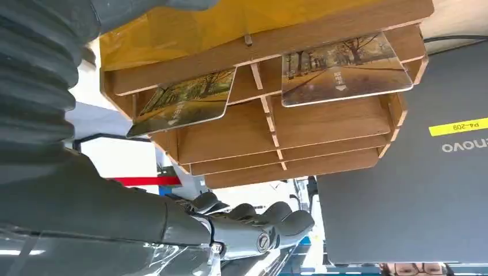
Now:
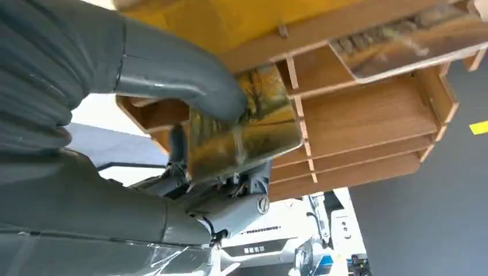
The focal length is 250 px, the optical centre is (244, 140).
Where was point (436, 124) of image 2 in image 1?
[390, 126]
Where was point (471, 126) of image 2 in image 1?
[430, 128]
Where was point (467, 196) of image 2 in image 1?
[418, 190]
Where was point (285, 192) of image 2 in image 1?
[259, 176]
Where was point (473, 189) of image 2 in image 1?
[424, 183]
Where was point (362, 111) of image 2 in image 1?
[327, 109]
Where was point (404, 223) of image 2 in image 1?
[362, 210]
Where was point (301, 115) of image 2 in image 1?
[267, 111]
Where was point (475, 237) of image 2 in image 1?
[418, 225]
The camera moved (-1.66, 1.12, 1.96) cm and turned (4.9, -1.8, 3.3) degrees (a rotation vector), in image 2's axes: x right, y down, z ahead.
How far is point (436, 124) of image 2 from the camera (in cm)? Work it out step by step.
Match in image 1: (390, 126)
Lens distortion: small
Corrected for the turn = (390, 126) rotated by (-4.9, 1.8, -3.3) degrees = (400, 139)
Shift in x = 400 - 436 = -36 px
Pixels from centre = 400 - 244 = 156 px
Depth = (focal length * move right - pixels from centre * move ahead) / shift = (250 * (-1.66) - 156 * 1.96) / (-36) = (-415 - 305.76) / (-36) = -720.76 / (-36) = 20.0 cm
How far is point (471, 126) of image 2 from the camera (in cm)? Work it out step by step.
Match in image 1: (430, 128)
Lens distortion: small
Corrected for the turn = (430, 128) rotated by (-4.9, 1.8, -3.3) degrees = (442, 138)
Shift in x = 442 - 471 = -29 px
Pixels from centre = 442 - 244 = 198 px
Depth = (focal length * move right - pixels from centre * move ahead) / shift = (250 * (-1.66) - 198 * 1.96) / (-29) = (-415 - 388.08) / (-29) = -803.08 / (-29) = 27.7 cm
